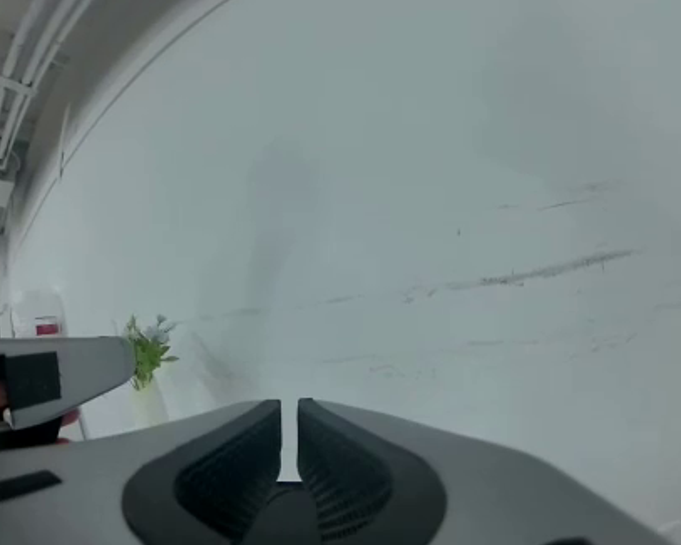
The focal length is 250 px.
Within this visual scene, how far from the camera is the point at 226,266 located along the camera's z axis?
51.2cm

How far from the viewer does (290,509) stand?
0.23 m

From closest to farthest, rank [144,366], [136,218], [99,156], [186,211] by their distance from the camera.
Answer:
[144,366], [186,211], [136,218], [99,156]

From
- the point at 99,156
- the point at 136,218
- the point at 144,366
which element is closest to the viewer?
the point at 144,366

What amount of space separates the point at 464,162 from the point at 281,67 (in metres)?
0.45

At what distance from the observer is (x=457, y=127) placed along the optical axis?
15.43 inches

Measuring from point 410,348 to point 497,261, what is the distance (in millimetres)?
190

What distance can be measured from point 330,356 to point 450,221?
0.992ft

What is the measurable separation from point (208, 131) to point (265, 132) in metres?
0.19

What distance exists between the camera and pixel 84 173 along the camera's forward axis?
2.620 ft

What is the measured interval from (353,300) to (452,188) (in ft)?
0.80

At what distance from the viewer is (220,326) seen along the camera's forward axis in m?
0.51

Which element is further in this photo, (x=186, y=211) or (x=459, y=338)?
(x=186, y=211)

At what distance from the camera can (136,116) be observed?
665mm

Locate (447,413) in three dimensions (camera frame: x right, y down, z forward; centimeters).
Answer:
(18.3, 22.7, 38.2)

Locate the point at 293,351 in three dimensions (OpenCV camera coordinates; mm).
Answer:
(-86, 151, 461)

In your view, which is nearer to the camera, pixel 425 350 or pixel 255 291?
pixel 425 350

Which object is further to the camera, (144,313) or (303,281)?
(144,313)

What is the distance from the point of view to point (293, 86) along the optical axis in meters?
0.48

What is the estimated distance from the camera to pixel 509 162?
0.37 m

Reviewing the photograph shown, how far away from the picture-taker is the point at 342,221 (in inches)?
17.48

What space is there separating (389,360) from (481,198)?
297 millimetres

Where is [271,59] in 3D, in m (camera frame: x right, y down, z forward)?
(-0.143, -0.522, 0.497)
